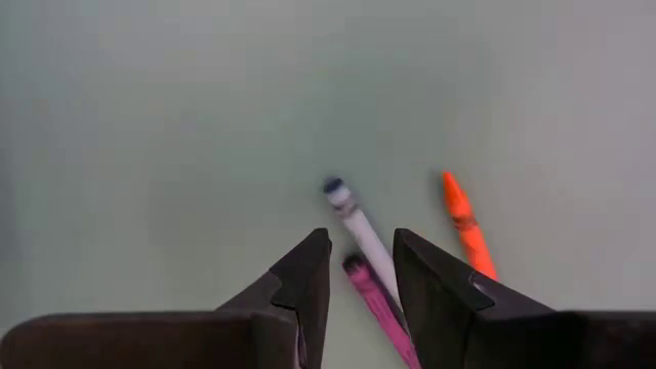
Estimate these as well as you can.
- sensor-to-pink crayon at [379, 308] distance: 122 mm
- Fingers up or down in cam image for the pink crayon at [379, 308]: down
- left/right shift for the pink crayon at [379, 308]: right by 8 mm
